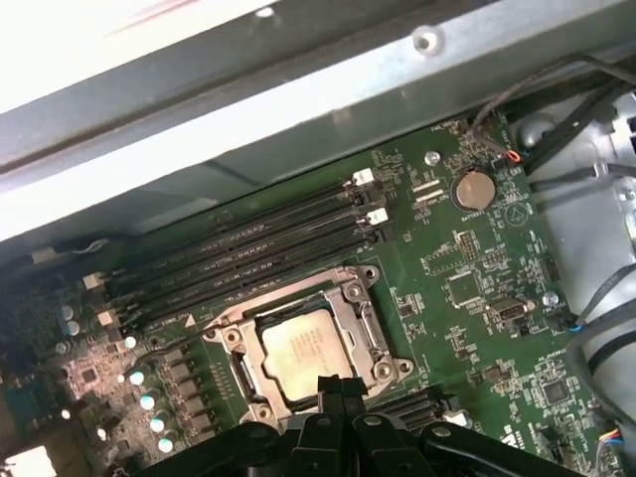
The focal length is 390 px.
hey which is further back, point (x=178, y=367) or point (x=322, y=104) Point (x=178, y=367).
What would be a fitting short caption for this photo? Gripper above a computer motherboard
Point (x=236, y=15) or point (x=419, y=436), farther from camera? Point (x=419, y=436).
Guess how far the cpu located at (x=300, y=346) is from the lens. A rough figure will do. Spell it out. Twenty-one centimetres.
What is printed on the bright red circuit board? The circuit board is green, not red.
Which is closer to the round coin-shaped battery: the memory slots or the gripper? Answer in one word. Slots
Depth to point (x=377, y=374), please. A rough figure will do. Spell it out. Twenty-two centimetres.
